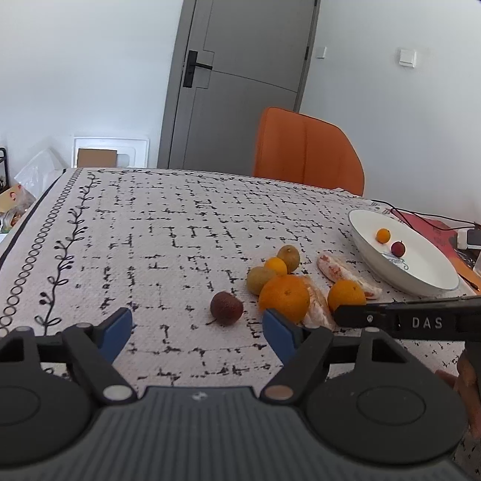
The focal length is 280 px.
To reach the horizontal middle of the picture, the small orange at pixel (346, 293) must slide left.
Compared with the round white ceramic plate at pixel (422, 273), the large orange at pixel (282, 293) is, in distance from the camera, closer.
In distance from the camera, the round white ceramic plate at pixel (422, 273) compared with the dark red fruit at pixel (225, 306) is farther.
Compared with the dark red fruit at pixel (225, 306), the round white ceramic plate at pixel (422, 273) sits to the right in the photo.
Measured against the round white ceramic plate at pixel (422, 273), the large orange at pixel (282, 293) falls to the left in the image.
